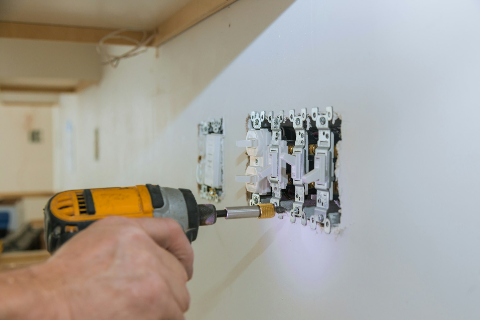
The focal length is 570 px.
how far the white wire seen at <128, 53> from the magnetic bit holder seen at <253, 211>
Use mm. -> 748
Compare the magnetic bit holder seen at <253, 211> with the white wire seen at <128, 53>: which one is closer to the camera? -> magnetic bit holder
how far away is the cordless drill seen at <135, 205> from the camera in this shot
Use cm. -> 62.6
